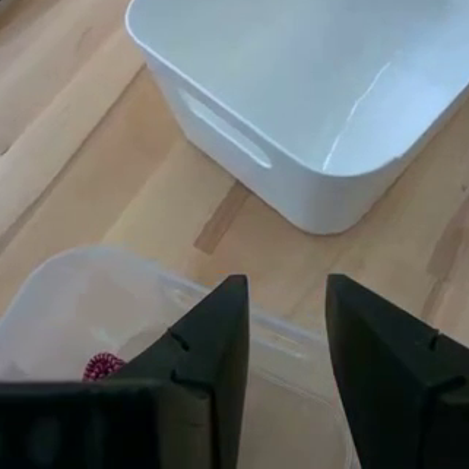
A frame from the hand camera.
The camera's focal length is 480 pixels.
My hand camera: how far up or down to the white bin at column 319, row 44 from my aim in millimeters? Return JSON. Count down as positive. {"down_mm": -52}
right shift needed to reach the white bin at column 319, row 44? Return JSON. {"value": true}
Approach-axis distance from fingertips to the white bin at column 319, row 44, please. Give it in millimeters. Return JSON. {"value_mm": 223}
